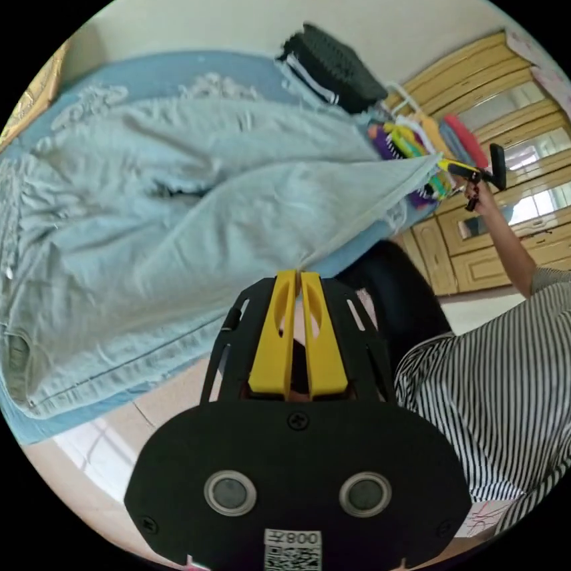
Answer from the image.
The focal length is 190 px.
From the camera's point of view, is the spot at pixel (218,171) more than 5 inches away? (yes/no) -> yes
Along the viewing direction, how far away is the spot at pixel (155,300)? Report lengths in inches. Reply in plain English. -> I'd estimate 8 inches.
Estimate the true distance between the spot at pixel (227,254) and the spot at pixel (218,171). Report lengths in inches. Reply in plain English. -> Best guess: 6 inches.
